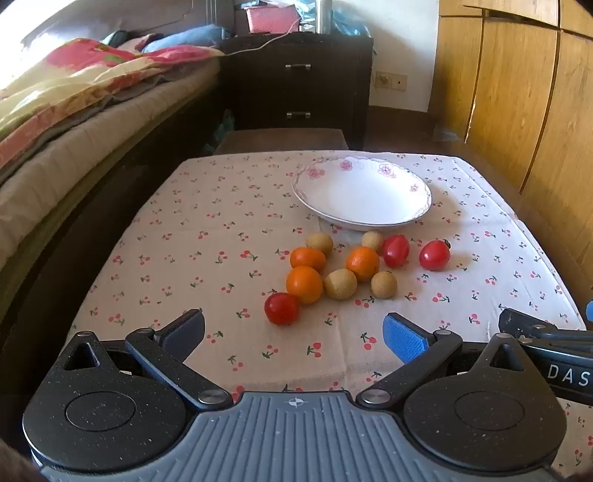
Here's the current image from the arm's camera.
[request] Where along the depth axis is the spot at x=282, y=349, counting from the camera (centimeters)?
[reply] 21.9 centimeters
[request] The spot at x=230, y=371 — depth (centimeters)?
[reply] 20.2 centimeters
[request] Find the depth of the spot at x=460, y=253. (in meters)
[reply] 0.297 meters
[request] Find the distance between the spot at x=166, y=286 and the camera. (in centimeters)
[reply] 26.3 centimeters
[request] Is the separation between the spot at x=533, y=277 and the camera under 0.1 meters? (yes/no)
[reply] No
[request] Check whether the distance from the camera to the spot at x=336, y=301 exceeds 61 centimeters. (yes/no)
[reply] No
